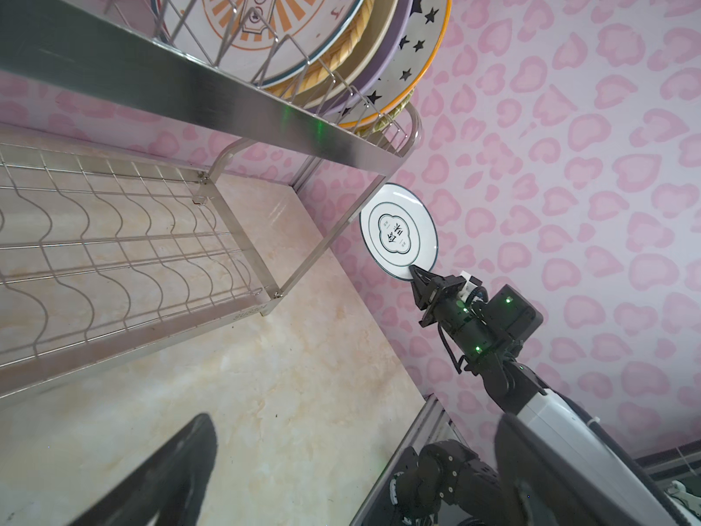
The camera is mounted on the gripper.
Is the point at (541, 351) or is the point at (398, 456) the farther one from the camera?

Looks like the point at (541, 351).

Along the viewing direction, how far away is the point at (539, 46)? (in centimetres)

About 63.7 cm from the camera.

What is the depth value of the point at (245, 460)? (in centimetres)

Looks like 39.0 cm.

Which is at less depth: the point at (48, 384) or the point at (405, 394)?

The point at (48, 384).

